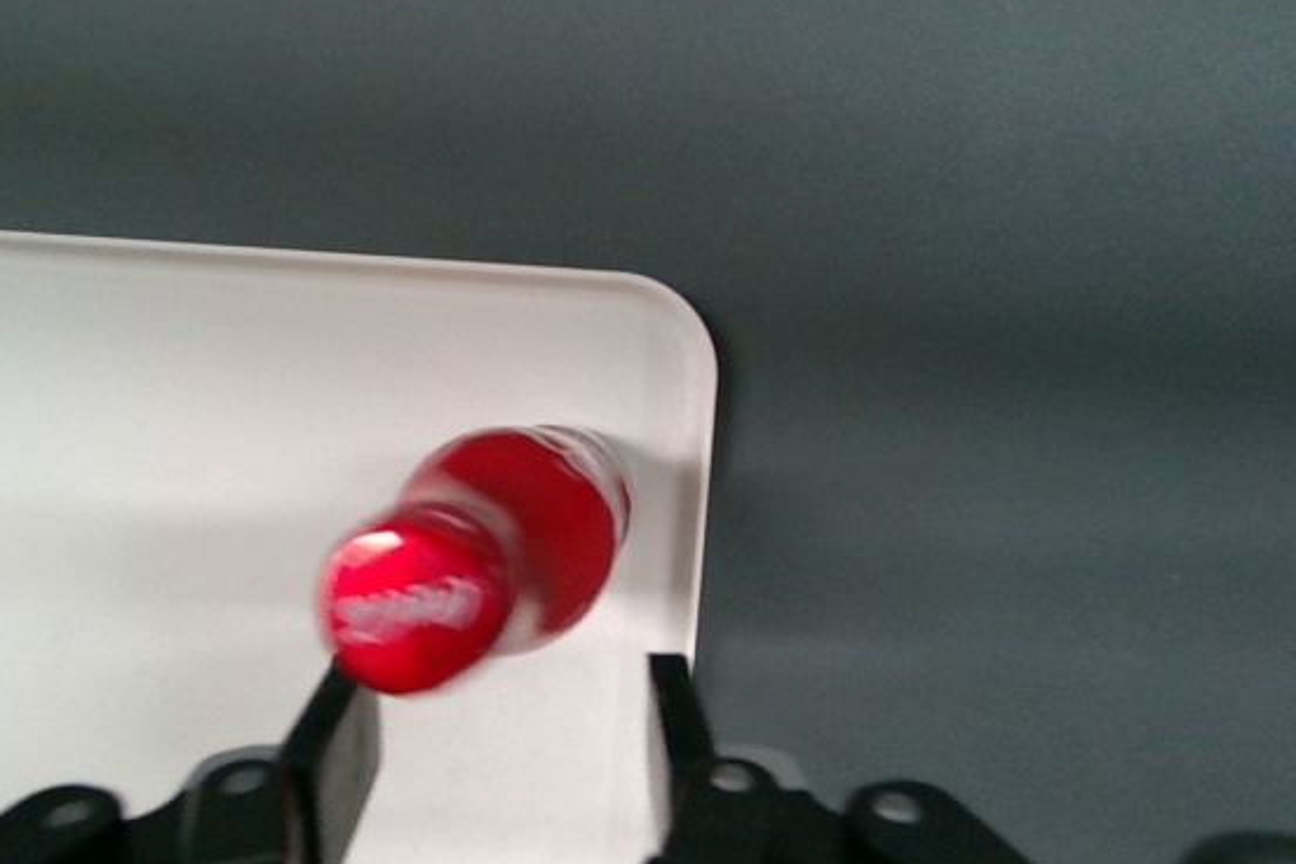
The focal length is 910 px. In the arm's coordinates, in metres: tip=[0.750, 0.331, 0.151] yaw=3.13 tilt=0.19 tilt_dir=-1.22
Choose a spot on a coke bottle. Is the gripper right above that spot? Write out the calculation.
Coke bottle: pixel (477, 562)
Where the gripper would land: (563, 564)
Error right in the picture ≈ 0.002 m
Error up in the picture ≈ 0.027 m
Picture right, in the arm's axes = (cos(yaw), sin(yaw)) = (cos(3.13), sin(3.13)) = (-1.000, 0.012)
Picture up, in the arm's axes = (-sin(yaw), cos(yaw)) = (-0.012, -1.000)
Move = error right × picture right + error up × picture up = 0.002 × (-1.000, 0.012) + 0.027 × (-0.012, -1.000) = (-0.002, -0.027) m
Target = tip + move = (0.750, 0.331) + (-0.002, -0.027) = (0.748, 0.304) m
Length of the move = √((-0.002)² + (-0.027)²) = 0.027 m
Lined up (within 0.02 m)? 0.027 ≥ 0.02, so no
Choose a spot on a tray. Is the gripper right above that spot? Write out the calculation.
Tray: pixel (76, 456)
Where the gripper would land: (563, 564)
Error right in the picture ≈ -0.177 m
Error up in the picture ≈ 0.040 m
Picture right, in the arm's axes = (cos(yaw), sin(yaw)) = (cos(3.13), sin(3.13)) = (-1.000, 0.012)
Picture up, in the arm's axes = (-sin(yaw), cos(yaw)) = (-0.012, -1.000)
Move = error right × picture right + error up × picture up = -0.177 × (-1.000, 0.012) + 0.040 × (-0.012, -1.000) = (0.177, -0.042) m
Target = tip + move = (0.750, 0.331) + (0.177, -0.042) = (0.927, 0.289) m
Length of the move = √(0.177² + (-0.042)²) = 0.182 m
Lined up (within 0.02 m)? 0.182 ≥ 0.02, so no
